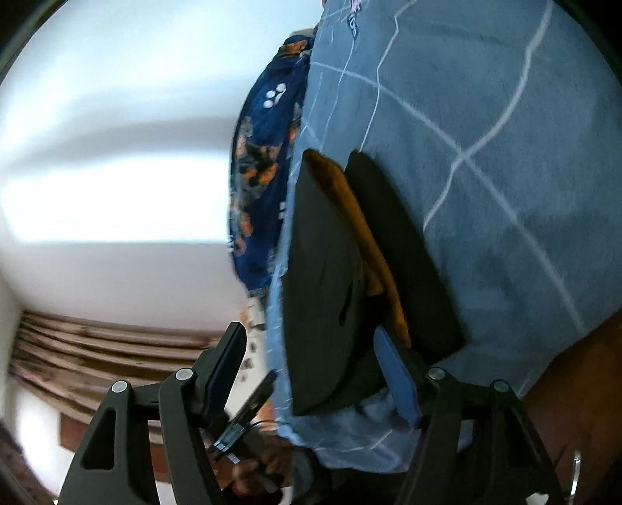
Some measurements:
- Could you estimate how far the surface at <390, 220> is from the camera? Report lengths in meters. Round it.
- 0.15 m.
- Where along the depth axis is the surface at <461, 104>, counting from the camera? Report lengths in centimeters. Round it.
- Estimated at 8 cm.
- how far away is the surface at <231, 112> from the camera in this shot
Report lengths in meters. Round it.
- 0.57 m or so.
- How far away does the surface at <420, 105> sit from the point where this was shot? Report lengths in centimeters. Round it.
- That's 11 cm.
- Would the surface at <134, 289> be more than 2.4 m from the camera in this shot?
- No
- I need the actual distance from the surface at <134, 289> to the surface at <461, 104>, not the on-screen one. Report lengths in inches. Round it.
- Looks like 55 in.
